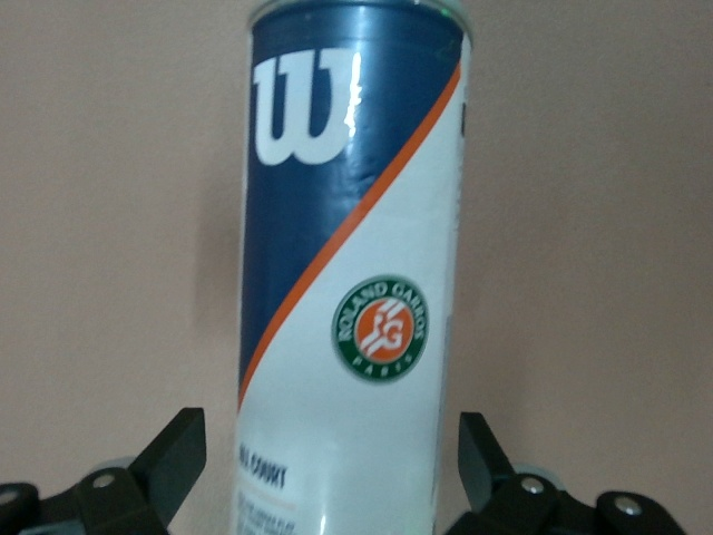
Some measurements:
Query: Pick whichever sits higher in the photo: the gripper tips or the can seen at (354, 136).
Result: the can seen at (354, 136)
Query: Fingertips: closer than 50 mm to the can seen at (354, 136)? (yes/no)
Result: no
